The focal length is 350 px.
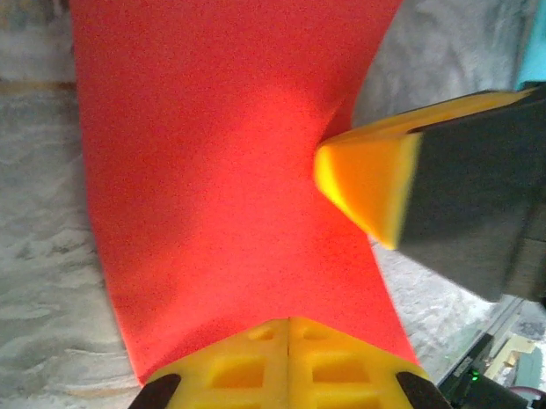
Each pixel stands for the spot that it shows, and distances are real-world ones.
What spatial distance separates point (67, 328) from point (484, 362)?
0.53 metres

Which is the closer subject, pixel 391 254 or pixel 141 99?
pixel 141 99

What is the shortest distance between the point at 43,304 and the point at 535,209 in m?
0.12

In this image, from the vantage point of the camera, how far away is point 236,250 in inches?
4.36

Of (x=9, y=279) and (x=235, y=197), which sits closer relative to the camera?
(x=9, y=279)

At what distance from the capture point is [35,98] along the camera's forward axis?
0.07m

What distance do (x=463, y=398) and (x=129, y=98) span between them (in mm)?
440

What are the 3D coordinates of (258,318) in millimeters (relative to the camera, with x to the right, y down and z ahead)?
(-5, 42, 126)

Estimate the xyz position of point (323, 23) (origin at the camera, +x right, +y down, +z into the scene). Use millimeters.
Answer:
(16, -57, 108)

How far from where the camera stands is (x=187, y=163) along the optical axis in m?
0.09

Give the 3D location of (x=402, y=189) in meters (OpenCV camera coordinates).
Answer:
(0.036, -0.004, 0.095)

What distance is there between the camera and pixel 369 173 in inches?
4.01

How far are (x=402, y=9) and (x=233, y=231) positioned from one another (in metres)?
0.11

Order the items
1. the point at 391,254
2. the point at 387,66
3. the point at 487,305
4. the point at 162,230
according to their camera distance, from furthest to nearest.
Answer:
the point at 487,305 → the point at 391,254 → the point at 387,66 → the point at 162,230

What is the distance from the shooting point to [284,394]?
0.06 m

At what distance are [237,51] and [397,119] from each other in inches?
2.43

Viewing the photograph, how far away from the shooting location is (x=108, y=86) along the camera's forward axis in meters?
0.07

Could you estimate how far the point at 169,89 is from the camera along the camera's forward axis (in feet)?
0.27

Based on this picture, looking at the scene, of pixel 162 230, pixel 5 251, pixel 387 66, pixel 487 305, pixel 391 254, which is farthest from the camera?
pixel 487 305

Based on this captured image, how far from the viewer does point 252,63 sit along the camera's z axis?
9.5 cm

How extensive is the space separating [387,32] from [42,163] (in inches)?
4.95

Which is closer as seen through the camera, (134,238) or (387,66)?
(134,238)

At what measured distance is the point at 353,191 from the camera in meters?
0.11
